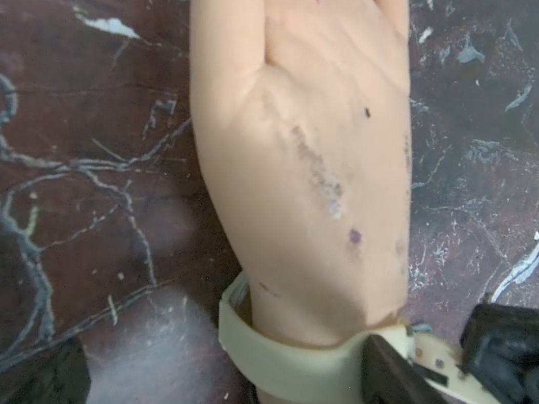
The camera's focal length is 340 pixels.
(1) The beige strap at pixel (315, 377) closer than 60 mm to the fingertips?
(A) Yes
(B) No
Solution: A
